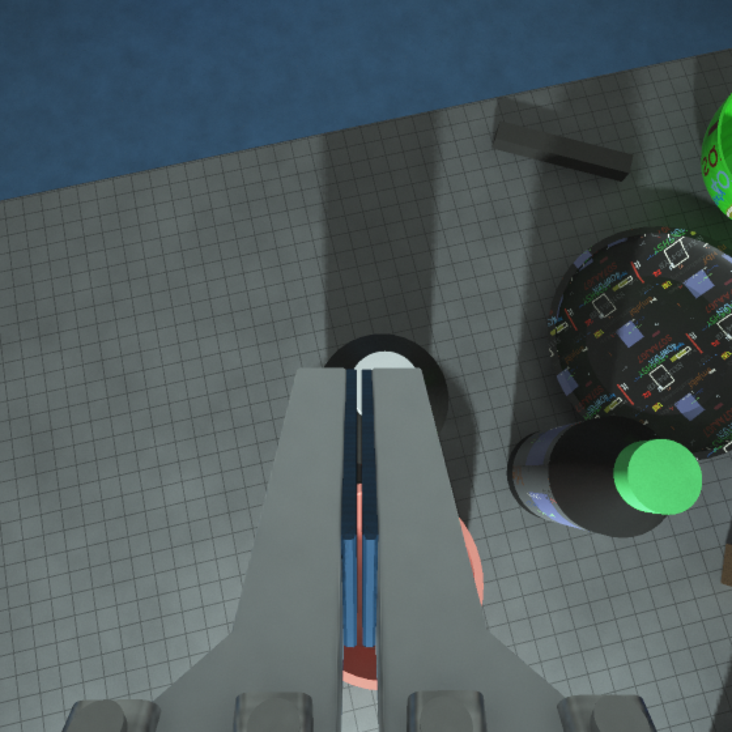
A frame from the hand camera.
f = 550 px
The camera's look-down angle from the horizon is 79°.
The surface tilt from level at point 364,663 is 86°.
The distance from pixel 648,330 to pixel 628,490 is 18.9 centimetres.
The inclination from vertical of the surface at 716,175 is 6°.
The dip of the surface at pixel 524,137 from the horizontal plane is 1°.
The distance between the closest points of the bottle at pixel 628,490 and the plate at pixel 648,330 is 0.8 centimetres.
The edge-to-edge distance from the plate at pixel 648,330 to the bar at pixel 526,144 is 4.3 centimetres.
